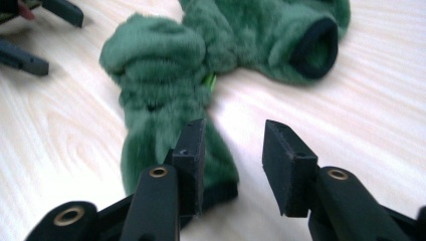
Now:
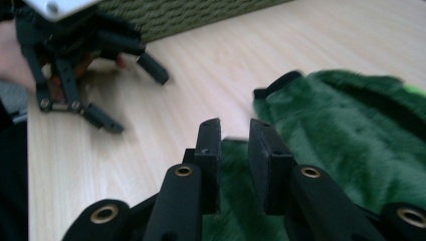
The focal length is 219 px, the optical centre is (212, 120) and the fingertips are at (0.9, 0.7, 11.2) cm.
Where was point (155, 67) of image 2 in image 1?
[64, 5]
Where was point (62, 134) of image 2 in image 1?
out of view
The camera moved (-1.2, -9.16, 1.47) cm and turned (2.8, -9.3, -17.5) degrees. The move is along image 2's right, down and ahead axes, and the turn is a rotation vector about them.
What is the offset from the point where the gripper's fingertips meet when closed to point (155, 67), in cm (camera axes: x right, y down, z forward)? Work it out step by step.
Match in image 1: (64, 5)
Lens distortion: small
With the camera's turn undone = (64, 5) rotated by (-2.8, 9.3, 17.5) degrees = (148, -4)
Disparity in y = -4 - 67 = -71 px
Pixels from centre = -4 - 120 = -124 px
Depth = (focal length * move down - pixels from centre * move ahead) / disparity = (219 * (-9.16) - (-124) * 1.47) / (-71) = (-2006.04 - (-182.28)) / (-71) = -1823.76 / (-71) = 25.7 cm
Right of the camera = (x - centre x) * depth / focal length = (155 - 212) * 25.7 / 219 = -6.7 cm
Down from the camera = (y - centre y) * depth / focal length = (67 - 120) * 25.7 / 219 = -6.2 cm
Offset = (right, down, depth) - fingertips = (-6.7, -6.2, 25.7) - (0.9, 0.7, 11.2) = (-7.6, -6.9, 14.5) cm
Would the fingertips close on that exact spot? no
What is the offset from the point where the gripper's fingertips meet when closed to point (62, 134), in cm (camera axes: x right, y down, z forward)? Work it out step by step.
Match in image 1: out of view, so can't triangulate
Estimated depth ≈ 23.8 cm
Right of the camera = (x - centre x) * depth / focal length = (62 - 212) * 23.8 / 219 = -16.3 cm
Down from the camera = (y - centre y) * depth / focal length = (134 - 120) * 23.8 / 219 = 1.5 cm
Offset = (right, down, depth) - fingertips = (-16.3, 1.5, 23.8) - (0.9, 0.7, 11.2) = (-17.2, 0.8, 12.6) cm
Would the fingertips close on that exact spot? no
